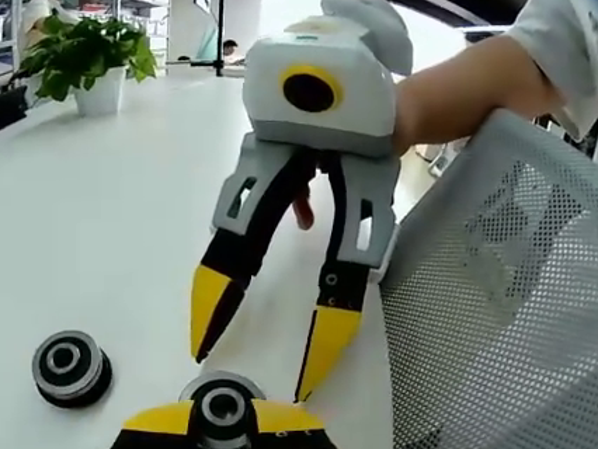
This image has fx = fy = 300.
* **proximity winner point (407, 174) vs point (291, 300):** point (291, 300)
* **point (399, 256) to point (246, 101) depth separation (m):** 0.13
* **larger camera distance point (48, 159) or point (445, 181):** point (48, 159)
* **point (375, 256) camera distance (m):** 0.14
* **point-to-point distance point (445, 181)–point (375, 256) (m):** 0.15
